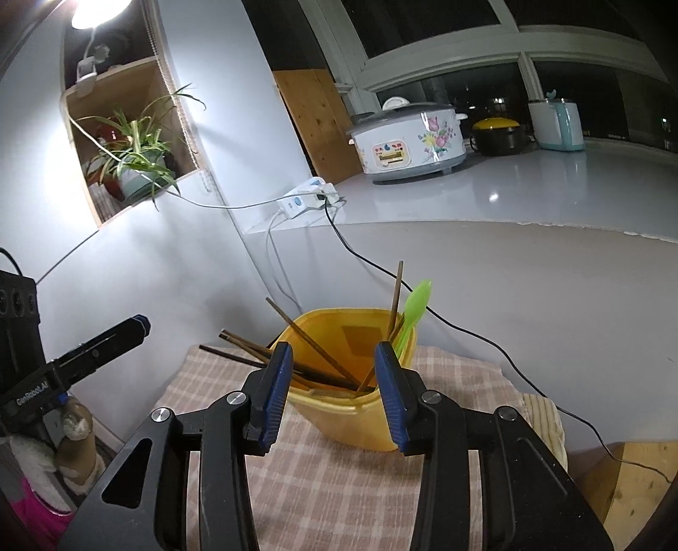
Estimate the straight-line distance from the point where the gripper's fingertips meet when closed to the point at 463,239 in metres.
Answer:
0.229

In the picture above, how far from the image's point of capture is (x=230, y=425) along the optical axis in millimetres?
62

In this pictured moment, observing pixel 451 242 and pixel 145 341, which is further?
pixel 145 341

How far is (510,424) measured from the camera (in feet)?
0.185

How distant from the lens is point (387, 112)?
1.473 feet

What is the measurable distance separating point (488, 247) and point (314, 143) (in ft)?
2.184

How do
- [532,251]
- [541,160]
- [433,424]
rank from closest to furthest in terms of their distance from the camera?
[433,424]
[532,251]
[541,160]

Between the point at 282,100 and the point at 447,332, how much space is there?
76.7 cm

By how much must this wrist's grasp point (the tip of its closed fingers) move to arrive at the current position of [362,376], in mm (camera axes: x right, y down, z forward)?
(35, 88, 197)

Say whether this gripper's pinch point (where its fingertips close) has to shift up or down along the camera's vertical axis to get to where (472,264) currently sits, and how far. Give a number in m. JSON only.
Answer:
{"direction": "up", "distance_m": 0.057}

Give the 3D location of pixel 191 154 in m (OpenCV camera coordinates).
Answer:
(-0.343, -0.304, 0.506)

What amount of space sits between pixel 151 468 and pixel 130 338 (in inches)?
4.74

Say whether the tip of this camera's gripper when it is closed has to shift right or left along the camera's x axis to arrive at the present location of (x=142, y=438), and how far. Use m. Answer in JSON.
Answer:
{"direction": "left", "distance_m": 0.056}

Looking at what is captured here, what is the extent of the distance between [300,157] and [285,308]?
456 mm

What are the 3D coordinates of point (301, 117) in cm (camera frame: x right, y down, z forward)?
(-10.2, -51.2, 69.6)

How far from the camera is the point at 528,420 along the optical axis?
0.638ft

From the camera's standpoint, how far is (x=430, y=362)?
34.3cm

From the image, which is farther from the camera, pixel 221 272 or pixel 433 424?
pixel 221 272

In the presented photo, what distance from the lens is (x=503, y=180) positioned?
1.144ft

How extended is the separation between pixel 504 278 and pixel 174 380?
653mm

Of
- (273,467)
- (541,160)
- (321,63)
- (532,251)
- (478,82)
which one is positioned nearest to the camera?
(532,251)

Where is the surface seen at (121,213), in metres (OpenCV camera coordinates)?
(-0.463, -0.148, 0.414)

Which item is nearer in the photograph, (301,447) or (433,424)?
(433,424)

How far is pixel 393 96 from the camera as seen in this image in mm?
867

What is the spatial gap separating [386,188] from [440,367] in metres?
0.372

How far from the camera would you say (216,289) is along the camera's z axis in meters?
0.609

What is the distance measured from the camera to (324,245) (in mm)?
455
